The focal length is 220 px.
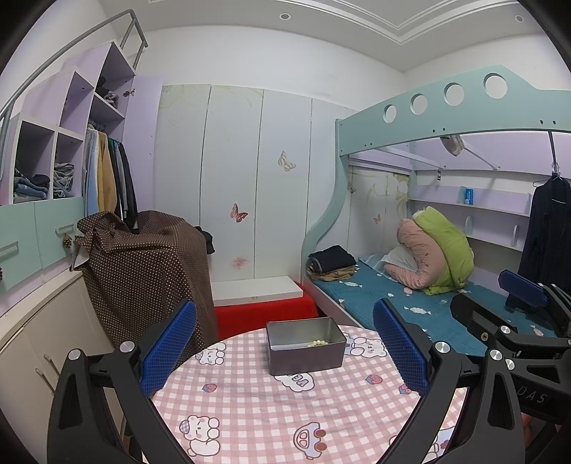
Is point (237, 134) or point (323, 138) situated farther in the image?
point (323, 138)

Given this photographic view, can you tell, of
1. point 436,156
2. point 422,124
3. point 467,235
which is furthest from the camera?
point 436,156

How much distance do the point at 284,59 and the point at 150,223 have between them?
165.0 cm

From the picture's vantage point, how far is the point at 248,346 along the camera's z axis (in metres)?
0.446

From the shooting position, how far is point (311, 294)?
5.383 ft

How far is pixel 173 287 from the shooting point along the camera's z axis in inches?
29.08

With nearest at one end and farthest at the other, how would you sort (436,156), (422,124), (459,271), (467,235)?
(422,124) → (459,271) → (467,235) → (436,156)

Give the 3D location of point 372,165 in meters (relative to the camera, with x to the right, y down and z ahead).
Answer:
(0.768, -0.654, 1.801)

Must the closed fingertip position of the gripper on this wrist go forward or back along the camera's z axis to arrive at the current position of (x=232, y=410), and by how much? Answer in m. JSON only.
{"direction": "forward", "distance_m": 0.140}

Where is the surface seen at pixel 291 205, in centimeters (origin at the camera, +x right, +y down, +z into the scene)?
(4.0, -25.2, 167.5)

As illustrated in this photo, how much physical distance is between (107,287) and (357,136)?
1.720 meters

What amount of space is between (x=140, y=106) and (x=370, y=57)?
224.0cm

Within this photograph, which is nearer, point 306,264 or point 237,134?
point 237,134

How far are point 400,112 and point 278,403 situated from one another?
4.441 ft

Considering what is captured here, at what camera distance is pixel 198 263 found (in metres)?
1.015

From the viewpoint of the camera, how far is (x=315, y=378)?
0.355 m

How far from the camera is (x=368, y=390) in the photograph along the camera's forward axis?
0.310 meters

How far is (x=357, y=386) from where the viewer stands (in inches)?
12.76

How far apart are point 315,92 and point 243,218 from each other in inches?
48.06

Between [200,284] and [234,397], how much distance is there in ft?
2.610

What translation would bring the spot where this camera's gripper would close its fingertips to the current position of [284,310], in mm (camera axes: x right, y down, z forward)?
(-15, 435, 1278)

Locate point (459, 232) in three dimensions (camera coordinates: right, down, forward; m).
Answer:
(1.300, -0.045, 1.291)

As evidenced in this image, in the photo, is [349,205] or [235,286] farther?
[349,205]

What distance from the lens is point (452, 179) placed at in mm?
1509

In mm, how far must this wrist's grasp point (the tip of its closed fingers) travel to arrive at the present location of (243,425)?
280

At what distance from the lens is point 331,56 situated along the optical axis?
152.1 centimetres

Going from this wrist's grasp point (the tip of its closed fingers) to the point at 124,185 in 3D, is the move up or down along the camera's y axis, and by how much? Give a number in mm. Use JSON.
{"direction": "up", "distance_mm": 351}
